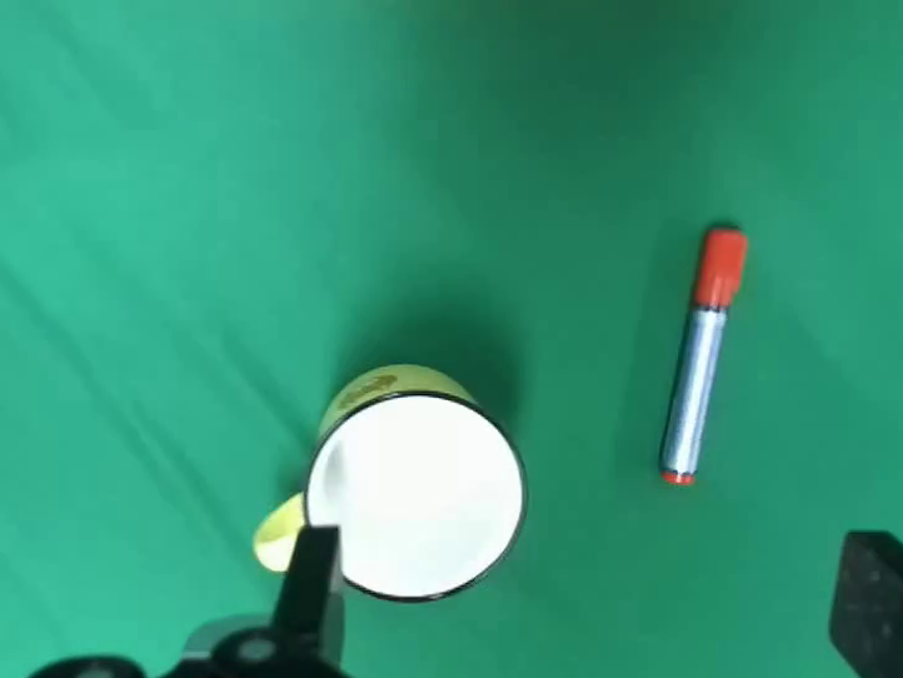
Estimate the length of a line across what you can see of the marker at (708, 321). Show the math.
True size ≈ 13.0 cm
Endpoints: (670, 483), (730, 230)
Size in the image = √((730 - 670)² + (483 - 230)²) = 260 px
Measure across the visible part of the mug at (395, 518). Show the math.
True size ≈ 9.9 cm
Endpoints: (356, 587), (468, 394)
Size in the image = √((468 - 356)² + (587 - 394)²) = 223 px
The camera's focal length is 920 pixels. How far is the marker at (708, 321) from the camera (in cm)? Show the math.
Depth = focal length · true size / size in the image = 920 · 13.0 / 260 = 46.0 cm
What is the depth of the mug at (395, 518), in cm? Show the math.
Depth = focal length · true size / size in the image = 920 · 9.9 / 223 = 40.8 cm
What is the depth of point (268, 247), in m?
0.438
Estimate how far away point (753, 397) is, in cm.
48.4
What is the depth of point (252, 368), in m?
0.455
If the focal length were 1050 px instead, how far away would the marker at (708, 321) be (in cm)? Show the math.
Depth = focal length · true size / size in the image = 1050 · 13.0 / 260 = 52.5 cm
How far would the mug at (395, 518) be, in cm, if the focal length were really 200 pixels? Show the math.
Depth = focal length · true size / size in the image = 200 · 9.9 / 223 = 8.9 cm
